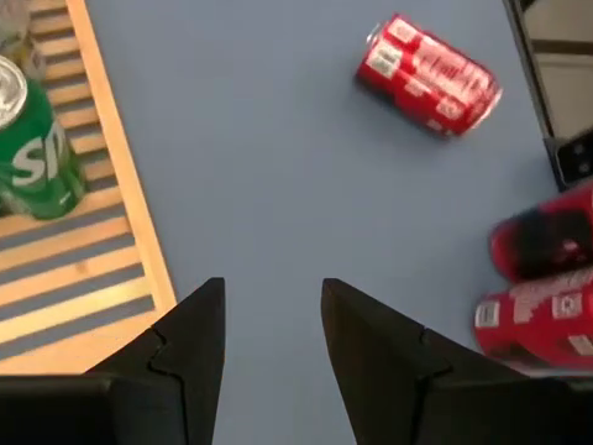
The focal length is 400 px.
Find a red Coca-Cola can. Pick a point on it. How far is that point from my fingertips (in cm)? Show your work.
Where the fingertips would meet: pixel (274, 295), depth ≈ 11.0 cm
Red Coca-Cola can: pixel (550, 325), depth ≈ 25.8 cm
Ahead = object depth - fingertip depth = 25.8 - 11.0 = 14.8 cm
Right of the fingertips ≈ 19.5 cm
Down from the fingertips ≈ 4.6 cm
Distance = √(ahead² + right² + down²) = √(14.8² + 19.5² + 4.6²) = 24.9 cm
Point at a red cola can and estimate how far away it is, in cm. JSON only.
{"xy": [567, 235], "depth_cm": 28.1}
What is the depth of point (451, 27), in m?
0.454
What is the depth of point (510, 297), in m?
0.306
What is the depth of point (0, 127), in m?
0.212
